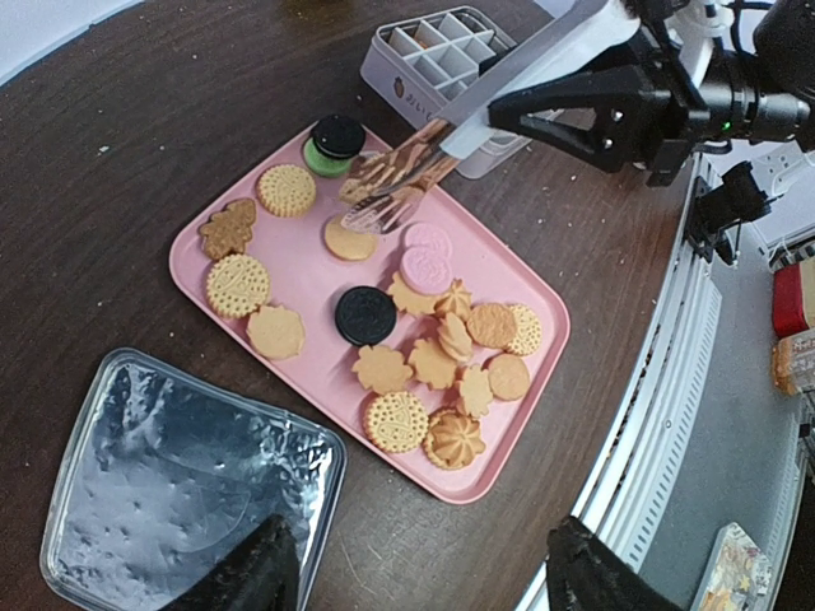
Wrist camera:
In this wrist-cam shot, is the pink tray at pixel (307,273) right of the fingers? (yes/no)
No.
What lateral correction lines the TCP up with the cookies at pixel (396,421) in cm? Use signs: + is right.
-1.9
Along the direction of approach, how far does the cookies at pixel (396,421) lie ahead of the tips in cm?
18.3
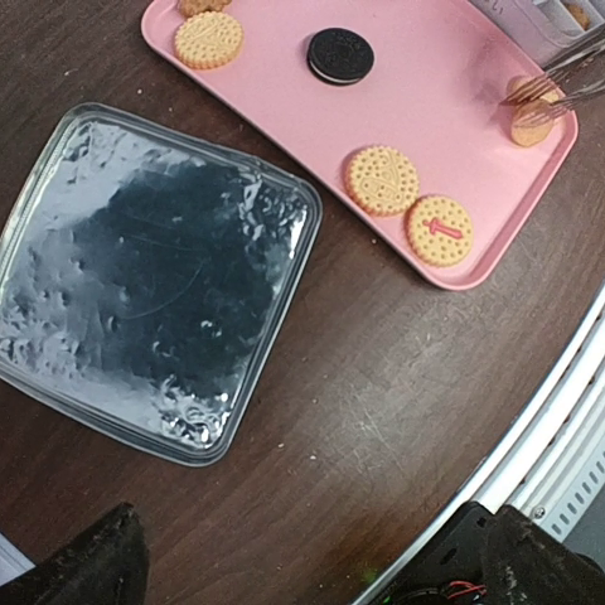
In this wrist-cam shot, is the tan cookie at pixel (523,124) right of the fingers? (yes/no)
Yes.
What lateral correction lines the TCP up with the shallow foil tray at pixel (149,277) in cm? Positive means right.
-10.0
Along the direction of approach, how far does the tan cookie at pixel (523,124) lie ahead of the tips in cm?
26.1
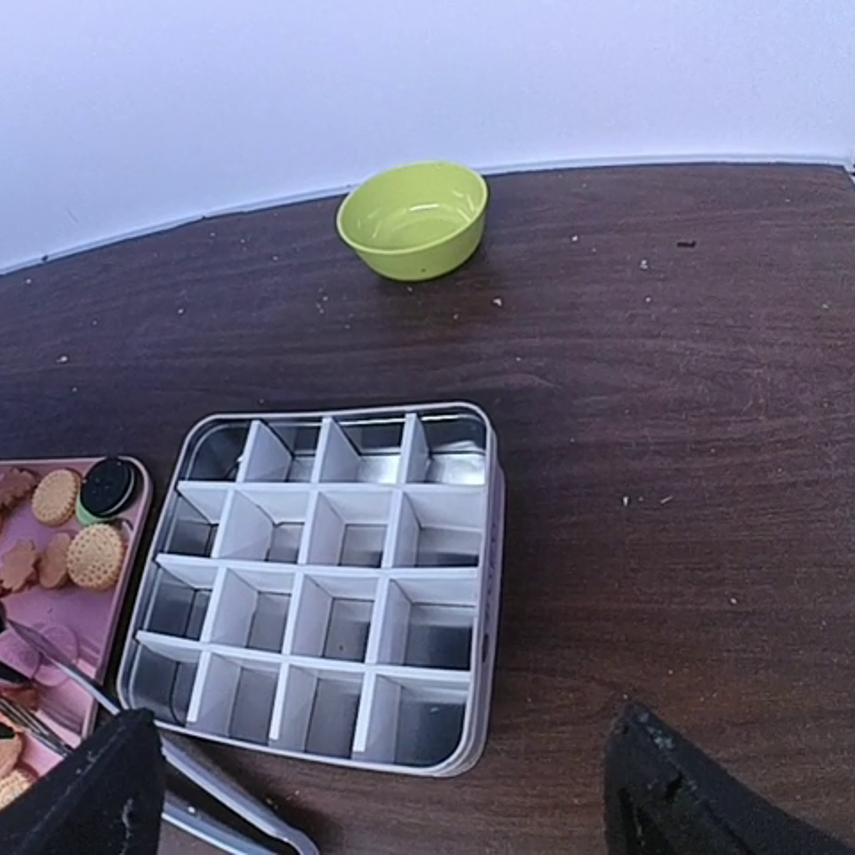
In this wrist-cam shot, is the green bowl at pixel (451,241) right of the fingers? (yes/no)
Yes.
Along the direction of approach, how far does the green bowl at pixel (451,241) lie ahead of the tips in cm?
34.5
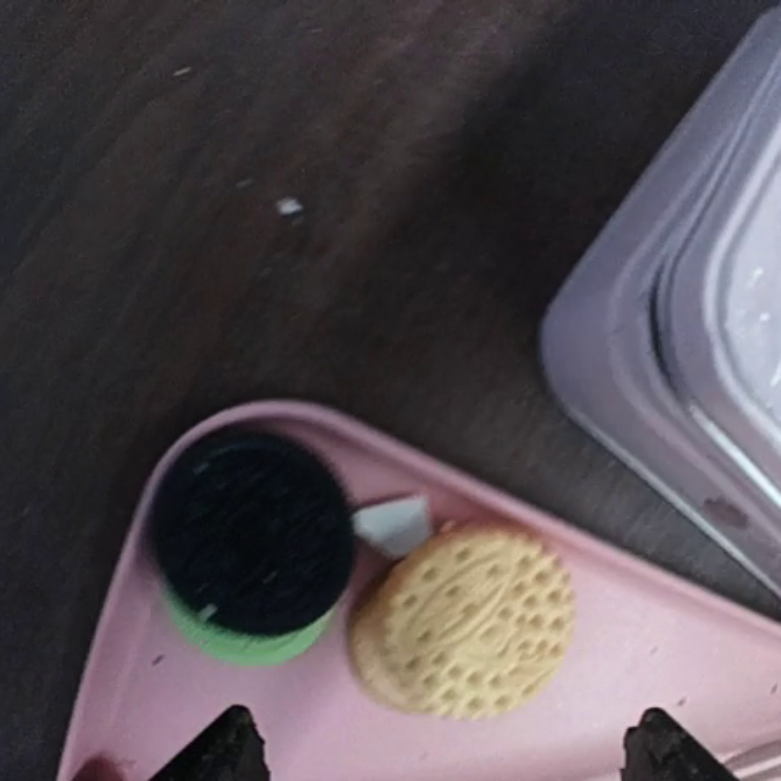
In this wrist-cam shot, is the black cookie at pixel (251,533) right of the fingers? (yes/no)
No.
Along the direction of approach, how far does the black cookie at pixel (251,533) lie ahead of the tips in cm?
3.5
